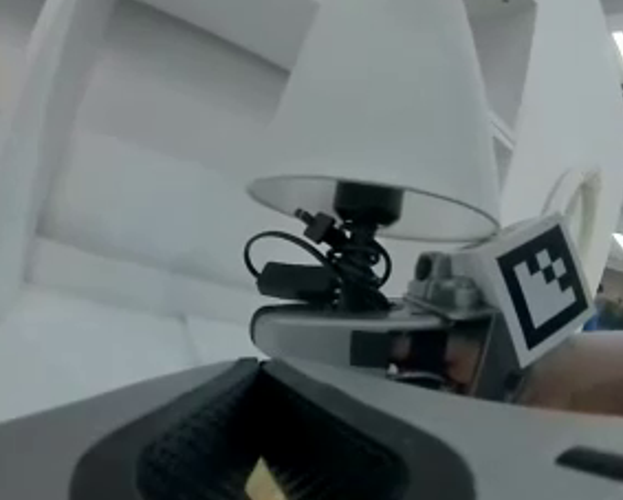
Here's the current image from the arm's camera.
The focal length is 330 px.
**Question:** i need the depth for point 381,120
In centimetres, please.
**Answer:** Somewhere near 14.5 centimetres.

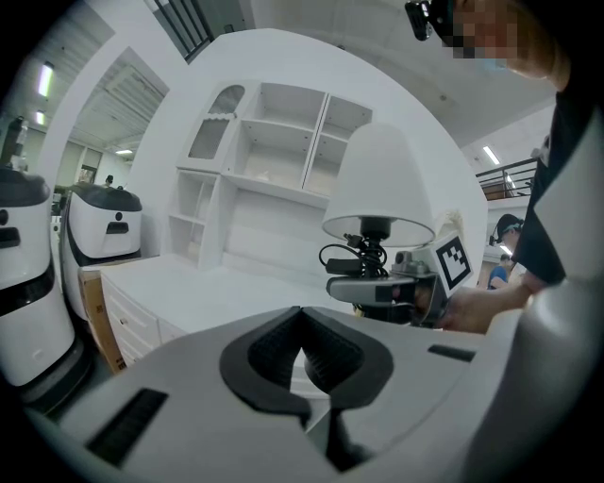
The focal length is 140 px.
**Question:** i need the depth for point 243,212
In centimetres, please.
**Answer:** Somewhere near 86.9 centimetres.

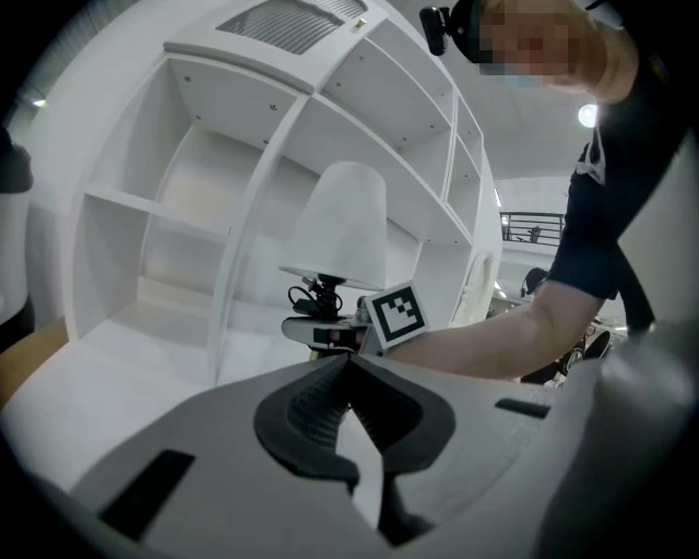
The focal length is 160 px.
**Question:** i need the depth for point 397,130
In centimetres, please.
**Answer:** Somewhere near 49.5 centimetres.

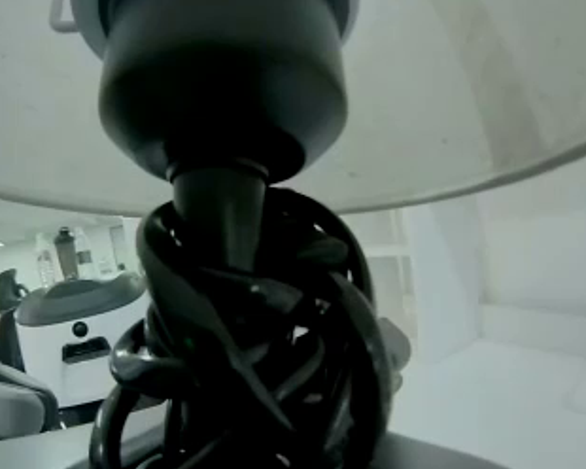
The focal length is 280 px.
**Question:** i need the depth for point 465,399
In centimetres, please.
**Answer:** Somewhere near 43.8 centimetres.

